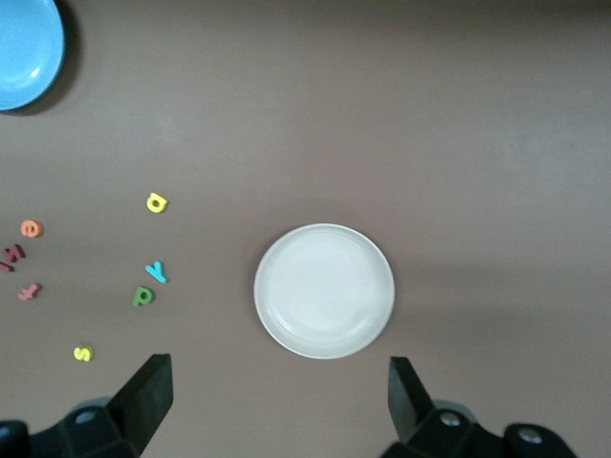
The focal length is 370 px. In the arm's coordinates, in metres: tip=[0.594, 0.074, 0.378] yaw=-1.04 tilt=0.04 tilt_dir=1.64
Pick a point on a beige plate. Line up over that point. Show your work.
Beige plate: pixel (324, 291)
Where the gripper would land: (307, 246)
Gap right in the image ≈ 0.022 m
Gap up in the image ≈ -0.067 m
Image right, in the arm's axes = (cos(yaw), sin(yaw)) = (cos(-1.04), sin(-1.04)) = (0.506, -0.862)
Image up, in the arm's axes = (-sin(yaw), cos(yaw)) = (0.862, 0.506)
Move = gap right × image right + gap up × image up = 0.022 × (0.506, -0.862) + (-0.067) × (0.862, 0.506) = (-0.047, -0.053) m
New position = tip + move = (0.594, 0.074) + (-0.047, -0.053) = (0.547, 0.021) m
Distance to move = √((-0.047)² + (-0.053)²) = 0.071 m
Lined up to begin with (within 0.02 m)? 0.071 ≥ 0.02, so no
